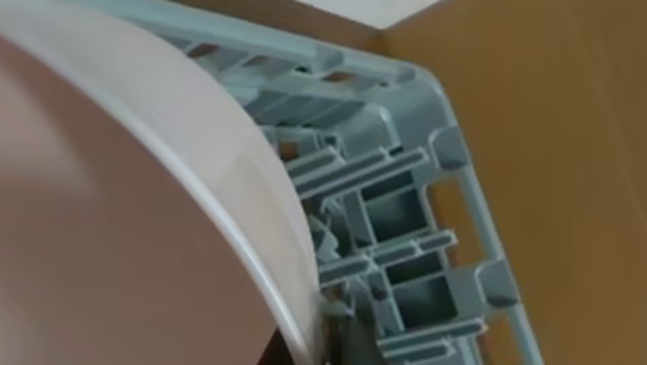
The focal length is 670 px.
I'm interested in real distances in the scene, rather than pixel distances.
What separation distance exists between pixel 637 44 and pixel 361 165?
283mm

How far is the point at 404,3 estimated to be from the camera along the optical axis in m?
0.616

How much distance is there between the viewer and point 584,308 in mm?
581

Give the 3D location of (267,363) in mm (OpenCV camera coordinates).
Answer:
(-7, 21, 80)

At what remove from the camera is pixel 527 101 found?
0.602m

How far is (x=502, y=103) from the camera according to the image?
0.613m

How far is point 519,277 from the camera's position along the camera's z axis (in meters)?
0.610

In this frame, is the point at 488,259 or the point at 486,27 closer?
the point at 488,259

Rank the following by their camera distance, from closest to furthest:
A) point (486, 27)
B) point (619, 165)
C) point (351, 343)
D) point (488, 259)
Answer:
1. point (351, 343)
2. point (488, 259)
3. point (619, 165)
4. point (486, 27)

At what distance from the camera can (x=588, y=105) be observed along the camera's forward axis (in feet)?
1.882

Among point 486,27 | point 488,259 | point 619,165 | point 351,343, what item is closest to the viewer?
point 351,343

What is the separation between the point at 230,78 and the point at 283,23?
0.700ft

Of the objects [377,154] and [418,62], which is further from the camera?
[418,62]

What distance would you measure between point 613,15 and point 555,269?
0.224 meters

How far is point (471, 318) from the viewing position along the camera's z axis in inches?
16.06

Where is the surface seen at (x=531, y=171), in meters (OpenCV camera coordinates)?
(0.186, -0.011, 0.602)

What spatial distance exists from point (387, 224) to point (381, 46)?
0.256m

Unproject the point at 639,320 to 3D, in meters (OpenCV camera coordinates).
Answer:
(0.259, 0.112, 0.559)

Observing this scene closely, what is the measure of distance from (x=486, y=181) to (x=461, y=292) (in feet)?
0.647

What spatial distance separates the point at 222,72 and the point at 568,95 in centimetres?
37.7

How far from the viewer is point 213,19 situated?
0.270 meters

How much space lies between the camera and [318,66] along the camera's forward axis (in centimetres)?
35.3
